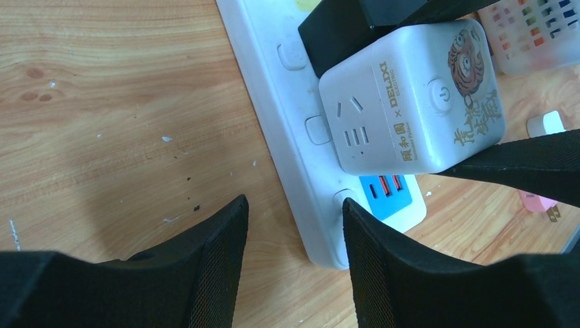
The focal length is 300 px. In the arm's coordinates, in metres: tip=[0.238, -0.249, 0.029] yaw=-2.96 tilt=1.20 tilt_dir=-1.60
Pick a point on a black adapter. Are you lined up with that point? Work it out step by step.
Black adapter: pixel (345, 24)
Where the gripper would land, going straight down: (275, 208)
Error right in the picture ≈ 0.002 m
Error up in the picture ≈ 0.077 m
Picture right, in the arm's axes = (cos(yaw), sin(yaw)) = (cos(-2.96), sin(-2.96)) = (-0.984, -0.181)
Picture up, in the arm's axes = (-sin(yaw), cos(yaw)) = (0.181, -0.984)
Move = error right × picture right + error up × picture up = 0.002 × (-0.984, -0.181) + 0.077 × (0.181, -0.984) = (0.012, -0.076) m
Target = tip + move = (0.238, -0.249) + (0.012, -0.076) = (0.250, -0.325) m
Length of the move = √(0.012² + (-0.076)²) = 0.077 m
Lined up (within 0.02 m)? 0.077 ≥ 0.02, so no
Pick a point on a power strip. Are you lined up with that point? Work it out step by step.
Power strip: pixel (262, 22)
Where the gripper would land, going straight down: (275, 208)
Error right in the picture ≈ -0.026 m
Error up in the picture ≈ 0.091 m
Picture right, in the arm's axes = (cos(yaw), sin(yaw)) = (cos(-2.96), sin(-2.96)) = (-0.984, -0.181)
Picture up, in the arm's axes = (-sin(yaw), cos(yaw)) = (0.181, -0.984)
Move = error right × picture right + error up × picture up = -0.026 × (-0.984, -0.181) + 0.091 × (0.181, -0.984) = (0.042, -0.085) m
Target = tip + move = (0.238, -0.249) + (0.042, -0.085) = (0.280, -0.334) m
Length of the move = √(0.042² + (-0.085)²) = 0.095 m
Lined up (within 0.02 m)? 0.095 ≥ 0.02, so no
